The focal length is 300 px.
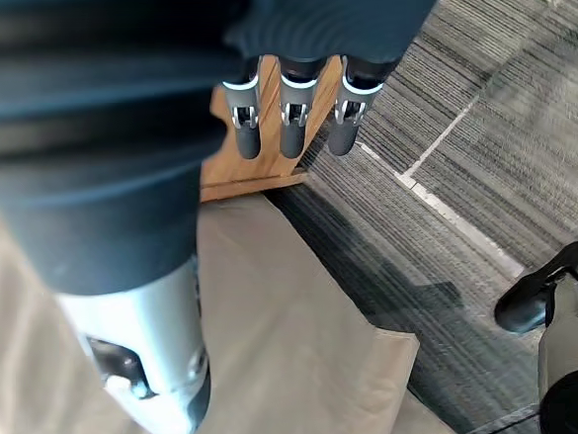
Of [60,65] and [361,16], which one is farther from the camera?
[361,16]

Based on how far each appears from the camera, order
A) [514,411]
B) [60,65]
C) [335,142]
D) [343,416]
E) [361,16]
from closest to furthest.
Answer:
[60,65], [361,16], [335,142], [343,416], [514,411]

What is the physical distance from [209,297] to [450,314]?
1.643 ft

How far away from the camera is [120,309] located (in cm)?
6.6

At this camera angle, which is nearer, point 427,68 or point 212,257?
point 212,257

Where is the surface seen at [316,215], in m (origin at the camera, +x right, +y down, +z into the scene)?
(0.066, -0.004, 0.723)

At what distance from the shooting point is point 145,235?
0.193ft

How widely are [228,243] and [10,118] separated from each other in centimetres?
40.8

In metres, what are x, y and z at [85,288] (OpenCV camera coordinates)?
(-0.044, 0.016, 0.062)

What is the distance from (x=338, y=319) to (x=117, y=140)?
0.48 metres

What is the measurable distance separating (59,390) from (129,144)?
283 mm

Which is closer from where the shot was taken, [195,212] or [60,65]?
[60,65]

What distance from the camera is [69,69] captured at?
40 mm

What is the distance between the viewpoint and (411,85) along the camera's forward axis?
0.62 metres

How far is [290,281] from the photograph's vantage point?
47.2 centimetres

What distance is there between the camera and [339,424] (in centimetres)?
36.2

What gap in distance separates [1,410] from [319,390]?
31.4cm

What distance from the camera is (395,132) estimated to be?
633mm

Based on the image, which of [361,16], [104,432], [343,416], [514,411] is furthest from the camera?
[514,411]

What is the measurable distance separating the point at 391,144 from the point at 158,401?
0.64m

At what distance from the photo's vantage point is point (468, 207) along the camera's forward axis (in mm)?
586

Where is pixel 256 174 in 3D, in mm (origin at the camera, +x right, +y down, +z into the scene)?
(-62, -80, 565)

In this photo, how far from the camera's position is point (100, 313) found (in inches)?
2.61
